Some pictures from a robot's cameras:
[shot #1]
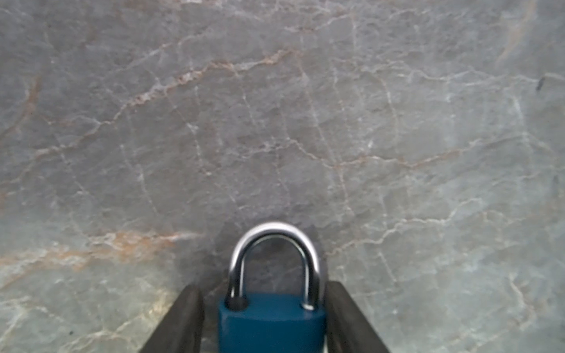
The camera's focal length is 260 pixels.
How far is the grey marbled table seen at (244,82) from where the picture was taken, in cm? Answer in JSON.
{"result_cm": 9.2}

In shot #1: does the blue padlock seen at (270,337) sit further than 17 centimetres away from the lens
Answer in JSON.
{"result": false}

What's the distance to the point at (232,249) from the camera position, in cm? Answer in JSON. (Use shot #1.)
{"result_cm": 10.0}

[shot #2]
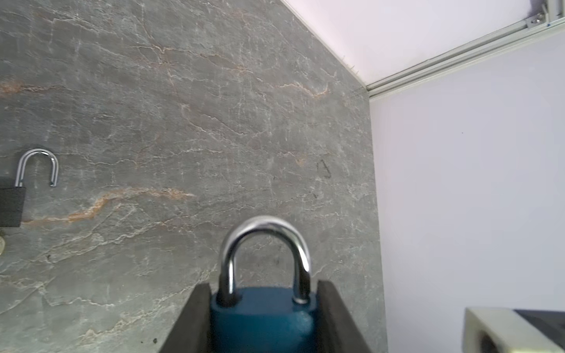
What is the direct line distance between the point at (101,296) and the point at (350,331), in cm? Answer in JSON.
{"result_cm": 23.8}

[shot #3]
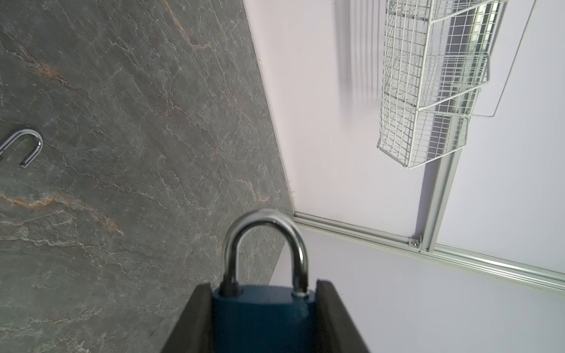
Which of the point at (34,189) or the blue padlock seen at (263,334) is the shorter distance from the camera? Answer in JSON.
{"result": "blue padlock seen at (263,334)"}

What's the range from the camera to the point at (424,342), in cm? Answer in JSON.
{"result_cm": 70.1}

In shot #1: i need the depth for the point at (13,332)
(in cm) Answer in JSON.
{"result_cm": 9.2}

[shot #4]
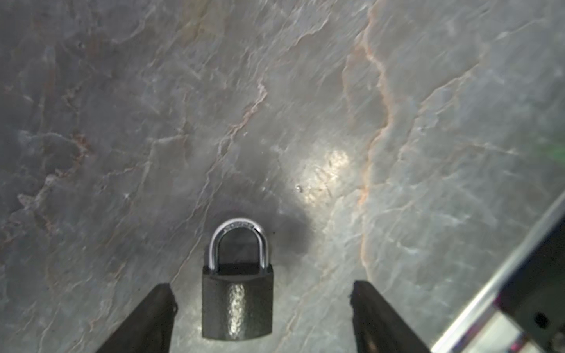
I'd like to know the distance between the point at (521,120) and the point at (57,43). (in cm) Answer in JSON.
{"result_cm": 21.6}

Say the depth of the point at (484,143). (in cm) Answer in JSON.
{"result_cm": 14.0}

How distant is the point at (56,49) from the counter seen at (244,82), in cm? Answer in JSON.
{"result_cm": 7.8}

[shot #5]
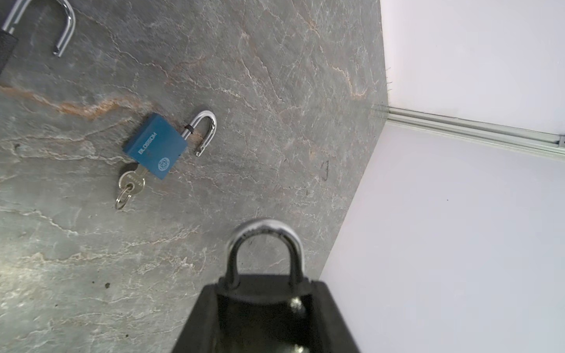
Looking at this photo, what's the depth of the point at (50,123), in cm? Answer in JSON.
{"result_cm": 14.0}

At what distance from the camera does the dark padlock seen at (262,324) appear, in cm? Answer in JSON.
{"result_cm": 8.3}

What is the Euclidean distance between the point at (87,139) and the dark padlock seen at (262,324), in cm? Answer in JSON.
{"result_cm": 15.6}

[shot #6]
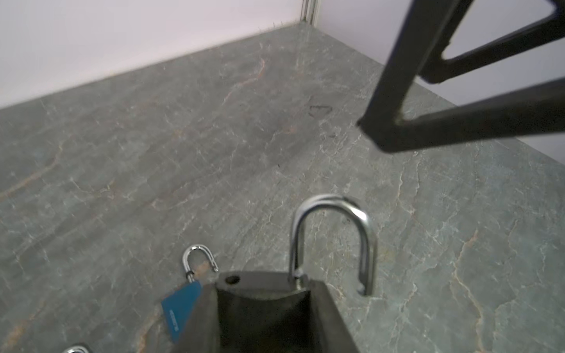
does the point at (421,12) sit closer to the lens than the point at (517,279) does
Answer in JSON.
{"result": true}

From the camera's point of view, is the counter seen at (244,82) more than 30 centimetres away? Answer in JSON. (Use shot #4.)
{"result": false}

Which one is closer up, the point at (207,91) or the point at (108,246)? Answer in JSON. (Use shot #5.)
{"result": "point at (108,246)"}

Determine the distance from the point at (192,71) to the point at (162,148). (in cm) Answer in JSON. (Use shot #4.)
{"result_cm": 3.4}

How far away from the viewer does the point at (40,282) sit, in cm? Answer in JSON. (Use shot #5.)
{"result_cm": 16.4}

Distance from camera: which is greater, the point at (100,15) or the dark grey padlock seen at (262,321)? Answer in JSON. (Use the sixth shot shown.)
{"result": "point at (100,15)"}

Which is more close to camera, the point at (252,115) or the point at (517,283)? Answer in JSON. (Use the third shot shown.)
{"result": "point at (252,115)"}

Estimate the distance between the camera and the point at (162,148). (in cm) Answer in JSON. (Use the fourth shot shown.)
{"result_cm": 11.0}

